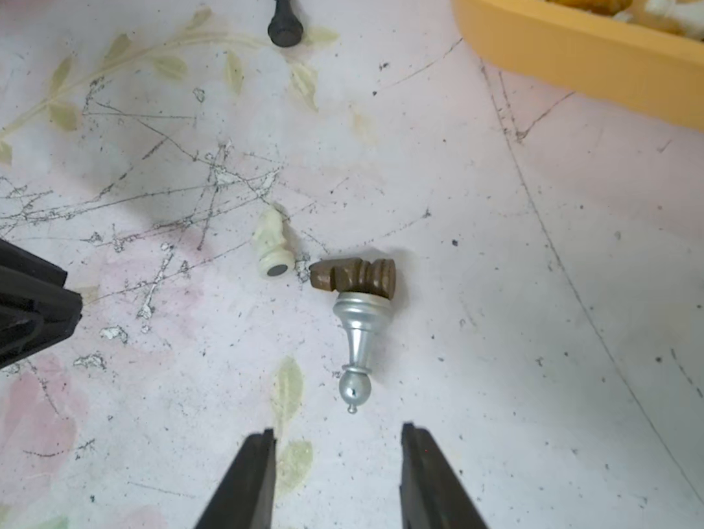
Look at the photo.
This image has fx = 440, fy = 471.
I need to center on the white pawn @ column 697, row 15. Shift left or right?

right

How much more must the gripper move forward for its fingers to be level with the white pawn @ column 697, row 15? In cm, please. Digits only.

11.6

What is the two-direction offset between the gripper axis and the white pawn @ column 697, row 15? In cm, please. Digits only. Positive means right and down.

[13.8, -7.4]

